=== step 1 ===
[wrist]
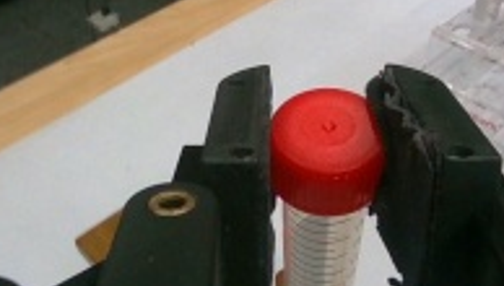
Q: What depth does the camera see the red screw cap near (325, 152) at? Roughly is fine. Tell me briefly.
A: Somewhere near 9 cm.
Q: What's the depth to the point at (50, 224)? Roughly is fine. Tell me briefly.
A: Close to 37 cm.
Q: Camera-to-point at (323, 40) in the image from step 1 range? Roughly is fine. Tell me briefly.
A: Somewhere near 49 cm.
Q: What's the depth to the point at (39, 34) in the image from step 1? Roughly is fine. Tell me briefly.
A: 167 cm.
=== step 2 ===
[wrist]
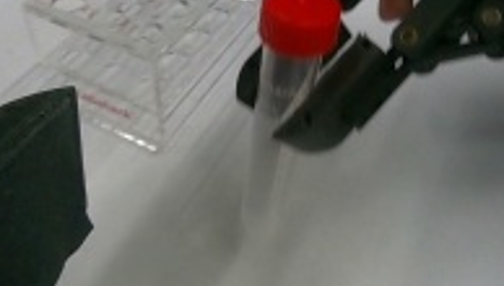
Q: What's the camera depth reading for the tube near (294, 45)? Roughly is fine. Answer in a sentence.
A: The depth is 14 cm.
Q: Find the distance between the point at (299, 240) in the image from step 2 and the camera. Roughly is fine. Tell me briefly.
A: Maybe 29 cm.
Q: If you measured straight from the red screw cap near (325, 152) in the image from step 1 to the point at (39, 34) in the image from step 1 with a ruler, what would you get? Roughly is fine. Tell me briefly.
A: Looks like 173 cm.
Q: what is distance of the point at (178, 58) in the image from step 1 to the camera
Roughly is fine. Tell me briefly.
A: About 49 cm.
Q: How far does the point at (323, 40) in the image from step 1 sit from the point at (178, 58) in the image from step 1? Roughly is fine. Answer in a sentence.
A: That's roughly 13 cm.
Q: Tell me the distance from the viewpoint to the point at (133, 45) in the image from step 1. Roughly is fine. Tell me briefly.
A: Roughly 54 cm.
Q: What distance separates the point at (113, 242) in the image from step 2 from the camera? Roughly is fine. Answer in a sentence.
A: It's 28 cm away.
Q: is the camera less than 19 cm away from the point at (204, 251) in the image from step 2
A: no
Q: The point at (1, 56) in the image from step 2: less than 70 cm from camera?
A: yes
